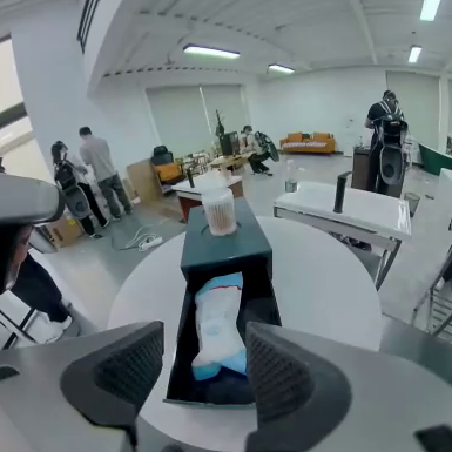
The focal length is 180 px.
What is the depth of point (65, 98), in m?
2.551
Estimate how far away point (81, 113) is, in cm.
289.0
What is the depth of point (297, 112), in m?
4.835
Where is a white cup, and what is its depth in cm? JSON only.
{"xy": [217, 211], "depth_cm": 31.5}
